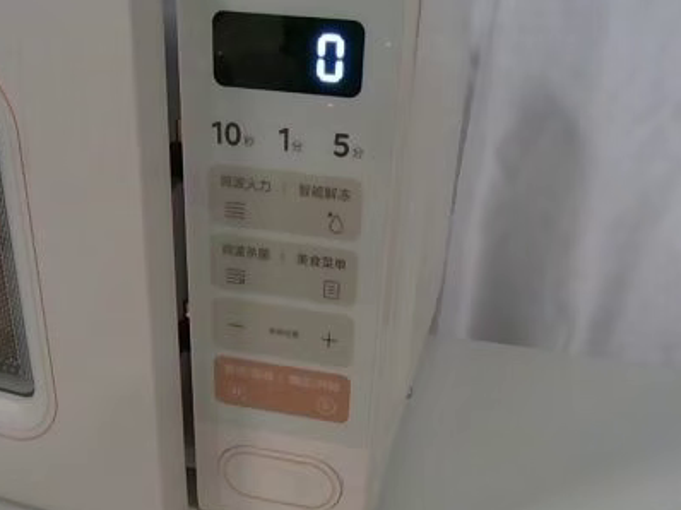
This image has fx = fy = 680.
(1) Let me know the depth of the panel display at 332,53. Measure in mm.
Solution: 223 millimetres.
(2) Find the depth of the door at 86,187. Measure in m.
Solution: 0.246 metres.
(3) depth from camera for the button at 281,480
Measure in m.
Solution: 0.305 metres.
